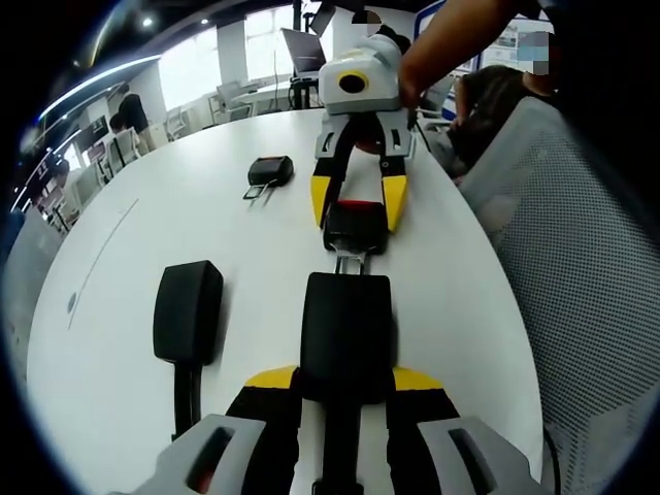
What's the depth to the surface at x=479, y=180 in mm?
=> 231 mm
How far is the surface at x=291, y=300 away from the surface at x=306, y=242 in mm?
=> 57 mm
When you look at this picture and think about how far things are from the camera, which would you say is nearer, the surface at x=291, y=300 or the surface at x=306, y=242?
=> The surface at x=291, y=300
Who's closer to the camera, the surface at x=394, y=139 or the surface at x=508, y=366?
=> The surface at x=508, y=366
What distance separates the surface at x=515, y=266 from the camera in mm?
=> 178 mm
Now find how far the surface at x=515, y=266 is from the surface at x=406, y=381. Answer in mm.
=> 188 mm
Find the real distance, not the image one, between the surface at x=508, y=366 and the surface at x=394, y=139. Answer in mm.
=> 218 mm
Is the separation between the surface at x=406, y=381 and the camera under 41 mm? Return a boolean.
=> False
